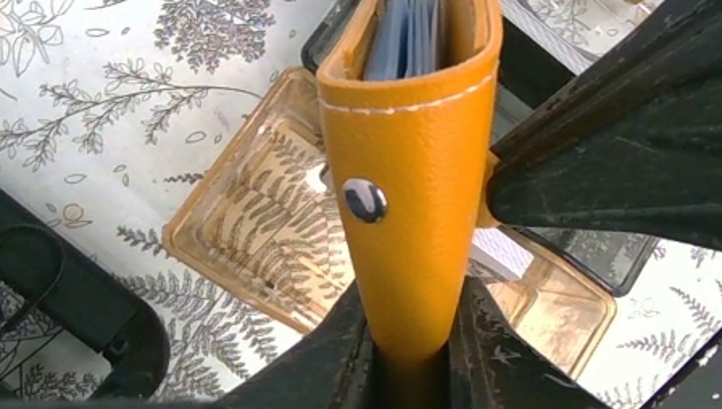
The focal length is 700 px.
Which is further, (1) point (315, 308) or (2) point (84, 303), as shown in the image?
(1) point (315, 308)

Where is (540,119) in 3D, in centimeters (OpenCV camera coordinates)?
(3.3, -1.6, 12.6)

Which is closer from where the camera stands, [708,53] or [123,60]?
[708,53]

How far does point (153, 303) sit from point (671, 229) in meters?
0.234

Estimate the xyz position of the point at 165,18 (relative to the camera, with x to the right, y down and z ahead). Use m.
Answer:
(-0.084, -0.081, 0.309)

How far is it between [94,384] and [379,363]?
234mm

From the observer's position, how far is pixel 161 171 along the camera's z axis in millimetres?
307

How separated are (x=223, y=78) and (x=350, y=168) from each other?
238 millimetres

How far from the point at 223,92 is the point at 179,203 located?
5.2 cm

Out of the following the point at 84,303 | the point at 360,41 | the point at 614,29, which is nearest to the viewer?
the point at 360,41

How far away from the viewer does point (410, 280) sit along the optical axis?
0.094m

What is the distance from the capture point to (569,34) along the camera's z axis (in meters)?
0.342

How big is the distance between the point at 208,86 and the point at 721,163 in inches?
9.40

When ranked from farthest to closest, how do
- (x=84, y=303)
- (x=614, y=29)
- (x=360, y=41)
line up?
(x=614, y=29), (x=84, y=303), (x=360, y=41)

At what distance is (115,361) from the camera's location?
0.919 feet

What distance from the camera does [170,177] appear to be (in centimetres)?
30.8

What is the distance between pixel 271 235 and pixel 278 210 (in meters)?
0.012

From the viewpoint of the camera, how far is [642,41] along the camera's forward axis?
11.2cm

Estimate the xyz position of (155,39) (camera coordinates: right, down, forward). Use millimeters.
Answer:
(-88, -71, 309)

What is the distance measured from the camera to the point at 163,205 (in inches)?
12.07

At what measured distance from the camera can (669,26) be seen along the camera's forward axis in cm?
10.9

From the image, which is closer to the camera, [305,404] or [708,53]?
[305,404]

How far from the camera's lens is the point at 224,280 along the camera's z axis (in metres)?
0.305
